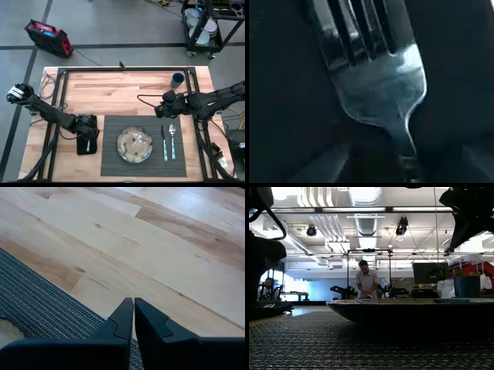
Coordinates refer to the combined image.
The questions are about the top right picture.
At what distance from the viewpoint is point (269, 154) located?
102 millimetres

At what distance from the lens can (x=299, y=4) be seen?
94 mm

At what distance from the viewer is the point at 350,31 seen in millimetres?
95

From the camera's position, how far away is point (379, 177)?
10.6 cm

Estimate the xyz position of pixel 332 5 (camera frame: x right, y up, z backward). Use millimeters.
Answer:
(-10, 21, -94)

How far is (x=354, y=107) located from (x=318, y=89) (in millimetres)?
11

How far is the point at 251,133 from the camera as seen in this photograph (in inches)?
3.95

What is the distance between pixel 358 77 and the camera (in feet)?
0.320

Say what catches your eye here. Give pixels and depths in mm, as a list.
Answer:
- fork (370, 65): 97 mm

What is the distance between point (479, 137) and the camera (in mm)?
108

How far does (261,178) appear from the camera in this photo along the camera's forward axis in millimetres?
104

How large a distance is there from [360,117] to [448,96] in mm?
25

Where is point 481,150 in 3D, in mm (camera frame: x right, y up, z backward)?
(29, -16, -102)

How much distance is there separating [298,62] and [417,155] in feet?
0.133

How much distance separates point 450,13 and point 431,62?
0.014 meters
